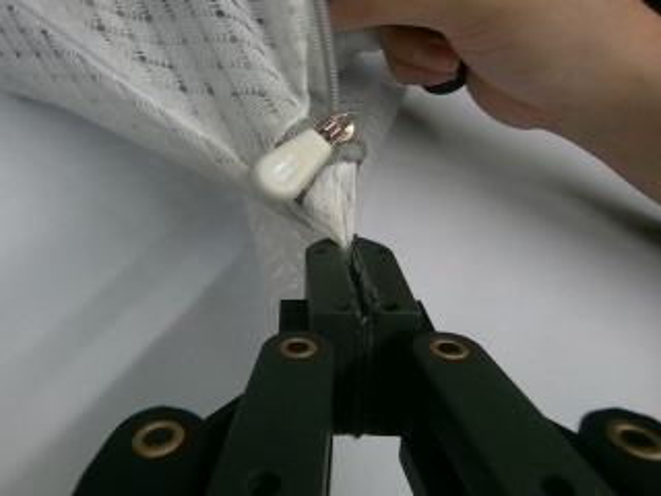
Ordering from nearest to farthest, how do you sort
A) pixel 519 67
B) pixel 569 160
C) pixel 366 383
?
pixel 366 383 < pixel 519 67 < pixel 569 160

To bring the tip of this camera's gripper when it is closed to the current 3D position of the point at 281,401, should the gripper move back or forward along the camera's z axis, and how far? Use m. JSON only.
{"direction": "back", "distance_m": 0.053}

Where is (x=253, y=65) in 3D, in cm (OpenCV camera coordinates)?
(-2.1, -5.0, 12.2)

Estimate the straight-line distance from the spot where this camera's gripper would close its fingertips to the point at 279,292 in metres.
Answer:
0.04

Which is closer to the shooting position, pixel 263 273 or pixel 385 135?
pixel 263 273

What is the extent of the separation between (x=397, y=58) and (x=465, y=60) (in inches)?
1.13

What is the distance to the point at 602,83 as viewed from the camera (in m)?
0.18

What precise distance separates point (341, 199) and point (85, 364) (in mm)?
85

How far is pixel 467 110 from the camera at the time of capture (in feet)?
0.85

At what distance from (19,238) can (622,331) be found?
24.3cm

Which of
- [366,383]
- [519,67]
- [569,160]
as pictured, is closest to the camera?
[366,383]

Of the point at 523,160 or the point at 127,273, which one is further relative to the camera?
the point at 523,160

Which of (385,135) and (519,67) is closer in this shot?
(519,67)

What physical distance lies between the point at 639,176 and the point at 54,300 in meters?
0.24

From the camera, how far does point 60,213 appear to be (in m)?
0.14

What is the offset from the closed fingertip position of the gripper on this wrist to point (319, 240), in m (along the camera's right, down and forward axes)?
(-0.006, -0.009, 0.004)

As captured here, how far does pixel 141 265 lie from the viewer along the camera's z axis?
143 millimetres

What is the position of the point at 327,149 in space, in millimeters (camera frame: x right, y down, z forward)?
(-1, -24, 108)

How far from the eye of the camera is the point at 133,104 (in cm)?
13.0

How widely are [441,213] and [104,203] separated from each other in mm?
138

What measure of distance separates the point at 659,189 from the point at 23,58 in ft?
0.84

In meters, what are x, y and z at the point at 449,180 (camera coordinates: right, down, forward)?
(0.057, -0.032, 0.219)

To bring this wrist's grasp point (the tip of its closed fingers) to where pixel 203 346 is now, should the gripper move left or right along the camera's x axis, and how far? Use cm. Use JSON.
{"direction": "left", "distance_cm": 4.2}

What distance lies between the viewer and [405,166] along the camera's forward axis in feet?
0.70

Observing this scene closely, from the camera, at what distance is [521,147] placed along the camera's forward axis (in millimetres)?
258

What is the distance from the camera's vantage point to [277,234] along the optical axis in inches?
6.14

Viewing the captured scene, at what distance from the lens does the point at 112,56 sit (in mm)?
127
